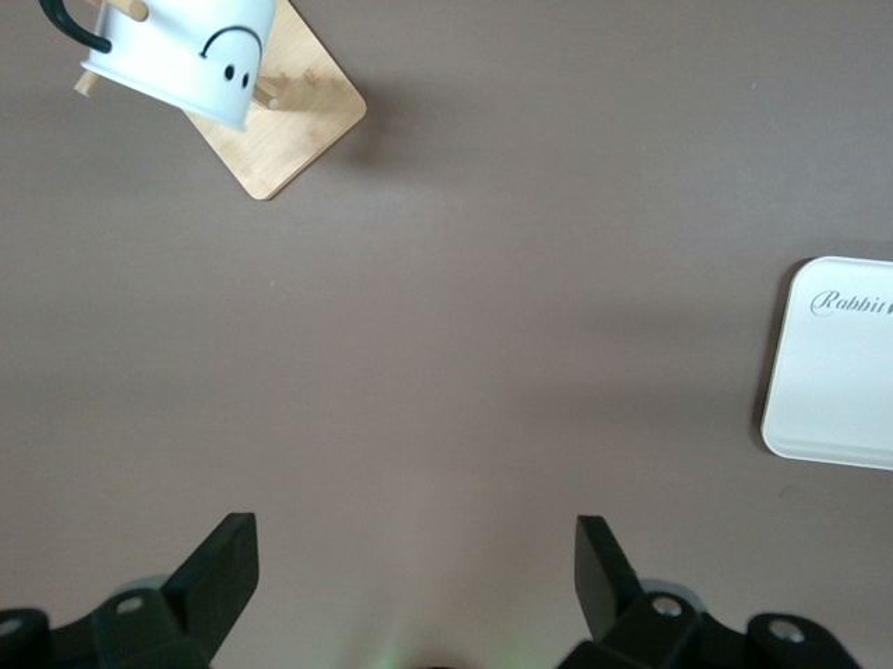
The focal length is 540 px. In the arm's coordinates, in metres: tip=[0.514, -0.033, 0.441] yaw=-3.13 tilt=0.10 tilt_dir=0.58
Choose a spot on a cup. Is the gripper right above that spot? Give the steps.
Cup: at (193, 55)
Where the gripper would land: (475, 339)
Error right in the picture: about -0.147 m
Error up in the picture: about 0.205 m
Picture right, in the arm's axes = (cos(yaw), sin(yaw)) = (cos(-3.13), sin(-3.13)) = (-1.000, -0.012)
Picture up, in the arm's axes = (-sin(yaw), cos(yaw)) = (0.012, -1.000)
Move = error right * picture right + error up * picture up = -0.147 * (-1.000, -0.012) + 0.205 * (0.012, -1.000) = (0.149, -0.203) m
Goal = tip + move = (0.514, -0.033) + (0.149, -0.203) = (0.663, -0.236) m
Length of the move = sqrt(0.149^2 + (-0.203)^2) = 0.252 m
Lined up (within 0.02 m)? 0.252 >= 0.02, so no
